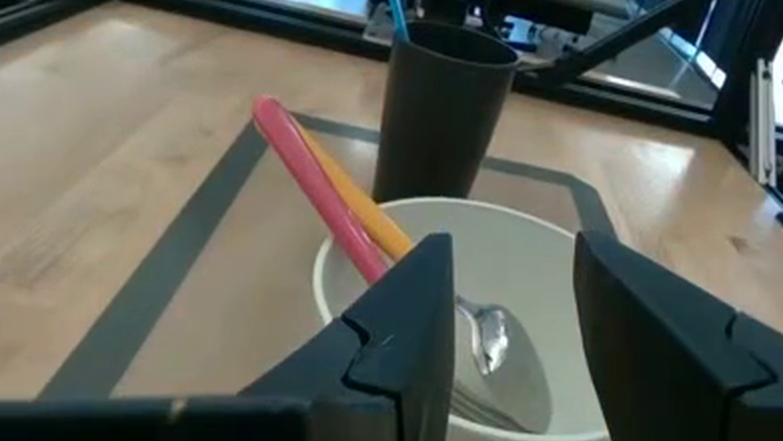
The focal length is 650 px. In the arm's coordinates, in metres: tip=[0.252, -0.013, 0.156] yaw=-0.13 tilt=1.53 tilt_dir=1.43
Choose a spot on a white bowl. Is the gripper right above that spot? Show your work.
White bowl: at (513, 251)
Going straight down, the gripper lands: below the picture
Gap right in the picture: about 0.050 m
Gap up in the picture: about 0.193 m
Picture right, in the arm's axes = (cos(yaw), sin(yaw)) = (cos(-0.13), sin(-0.13)) = (0.992, -0.130)
Picture up, in the arm's axes = (-sin(yaw), cos(yaw)) = (0.130, 0.992)
Move = gap right * picture right + gap up * picture up = 0.050 * (0.992, -0.130) + 0.193 * (0.130, 0.992) = (0.075, 0.185) m
New position = tip + move = (0.252, -0.013) + (0.075, 0.185) = (0.327, 0.172) m
Distance to move = sqrt(0.075^2 + 0.185^2) = 0.200 m
Lined up (within 0.02 m)? 0.200 >= 0.02, so no
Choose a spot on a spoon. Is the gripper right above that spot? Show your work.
Spoon: at (505, 355)
Going straight down, the gripper lands: below the picture
Gap right in the picture: about 0.047 m
Gap up in the picture: about 0.135 m
Picture right, in the arm's axes = (cos(yaw), sin(yaw)) = (cos(-0.13), sin(-0.13)) = (0.992, -0.130)
Picture up, in the arm's axes = (-sin(yaw), cos(yaw)) = (0.130, 0.992)
Move = gap right * picture right + gap up * picture up = 0.047 * (0.992, -0.130) + 0.135 * (0.130, 0.992) = (0.064, 0.128) m
New position = tip + move = (0.252, -0.013) + (0.064, 0.128) = (0.316, 0.115) m
Distance to move = sqrt(0.064^2 + 0.128^2) = 0.143 m
Lined up (within 0.02 m)? 0.143 >= 0.02, so no
